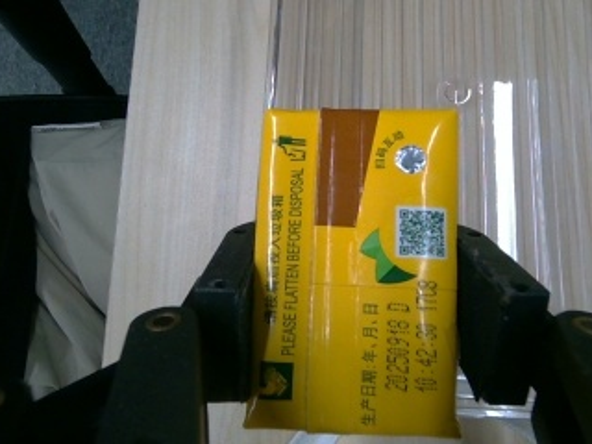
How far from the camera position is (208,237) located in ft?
0.64

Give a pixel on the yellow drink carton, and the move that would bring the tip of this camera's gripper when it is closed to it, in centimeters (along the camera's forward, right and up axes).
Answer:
(357,269), offset (-4.6, -0.3, -0.1)

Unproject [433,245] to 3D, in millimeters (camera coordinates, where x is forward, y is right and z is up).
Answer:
(67, 23, -4)

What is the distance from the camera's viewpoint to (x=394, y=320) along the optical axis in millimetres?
65

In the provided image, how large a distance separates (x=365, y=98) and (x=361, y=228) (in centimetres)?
15.0

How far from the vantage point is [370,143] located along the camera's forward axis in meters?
0.07

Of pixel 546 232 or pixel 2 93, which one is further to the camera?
pixel 2 93

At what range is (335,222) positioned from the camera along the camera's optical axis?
0.07 metres

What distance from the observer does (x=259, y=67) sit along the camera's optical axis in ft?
0.68

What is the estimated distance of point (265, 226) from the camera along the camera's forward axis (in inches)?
2.81

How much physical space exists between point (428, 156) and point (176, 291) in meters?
0.15

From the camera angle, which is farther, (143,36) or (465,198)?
(143,36)

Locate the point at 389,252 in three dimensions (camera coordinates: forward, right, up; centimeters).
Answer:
(6.6, 1.6, -0.5)

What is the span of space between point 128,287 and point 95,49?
0.94 metres

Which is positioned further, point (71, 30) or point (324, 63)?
point (71, 30)

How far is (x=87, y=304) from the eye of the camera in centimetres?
30.4

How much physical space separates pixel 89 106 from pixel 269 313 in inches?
16.92

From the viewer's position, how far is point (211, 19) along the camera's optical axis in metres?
0.22
